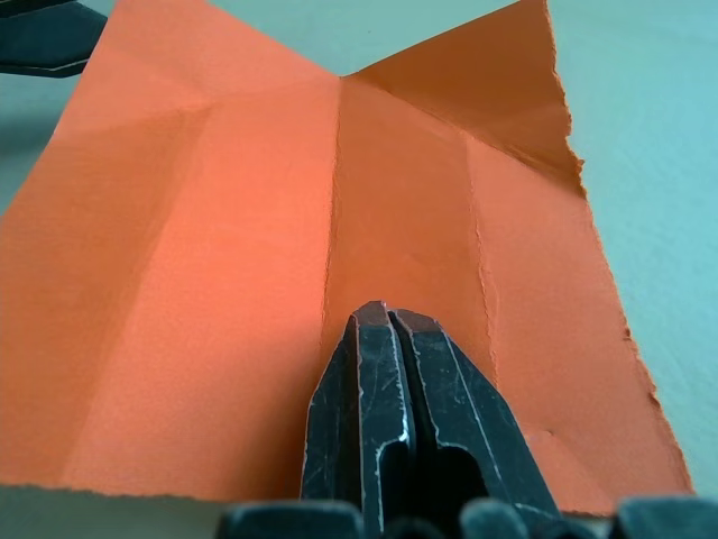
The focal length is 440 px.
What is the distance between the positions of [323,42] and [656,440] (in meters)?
0.18

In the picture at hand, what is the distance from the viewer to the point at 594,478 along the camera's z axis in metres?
0.08

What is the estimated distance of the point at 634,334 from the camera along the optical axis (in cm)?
10.1

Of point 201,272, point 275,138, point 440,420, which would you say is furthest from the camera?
point 275,138

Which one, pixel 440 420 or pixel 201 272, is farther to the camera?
pixel 201 272

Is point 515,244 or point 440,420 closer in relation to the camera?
point 440,420

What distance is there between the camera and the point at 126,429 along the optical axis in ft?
0.27

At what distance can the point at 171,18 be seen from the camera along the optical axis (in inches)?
5.81

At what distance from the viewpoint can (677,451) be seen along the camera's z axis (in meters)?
0.08

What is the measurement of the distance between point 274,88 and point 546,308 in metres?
0.12

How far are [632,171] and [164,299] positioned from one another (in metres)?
0.14

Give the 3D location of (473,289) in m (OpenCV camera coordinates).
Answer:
(0.028, 0.006, 0.108)

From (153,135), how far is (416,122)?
8.1 cm

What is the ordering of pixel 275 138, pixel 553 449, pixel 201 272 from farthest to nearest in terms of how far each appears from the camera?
pixel 275 138, pixel 201 272, pixel 553 449

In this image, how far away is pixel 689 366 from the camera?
0.306 ft

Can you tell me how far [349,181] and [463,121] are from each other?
4.3 centimetres

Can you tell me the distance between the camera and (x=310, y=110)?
0.15 metres

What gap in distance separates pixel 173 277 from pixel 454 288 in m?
0.07

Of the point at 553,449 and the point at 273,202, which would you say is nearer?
the point at 553,449

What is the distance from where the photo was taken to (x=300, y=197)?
12.9 centimetres

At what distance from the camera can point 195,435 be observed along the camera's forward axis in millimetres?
83

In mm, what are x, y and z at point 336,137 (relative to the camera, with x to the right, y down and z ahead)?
(-8, -42, 145)

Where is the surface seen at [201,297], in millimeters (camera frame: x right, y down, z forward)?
(-37, 7, 103)
